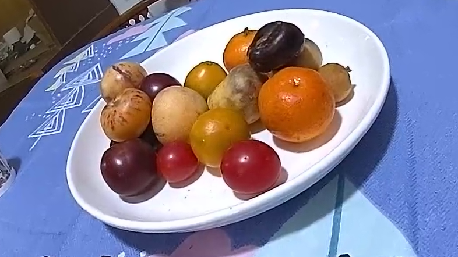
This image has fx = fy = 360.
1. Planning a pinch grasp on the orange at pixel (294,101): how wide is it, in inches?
1.8 inches
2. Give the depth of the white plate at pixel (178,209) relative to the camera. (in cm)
22.3 centimeters
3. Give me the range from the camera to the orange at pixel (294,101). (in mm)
200 millimeters
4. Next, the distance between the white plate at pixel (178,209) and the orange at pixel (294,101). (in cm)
9.7 centimeters
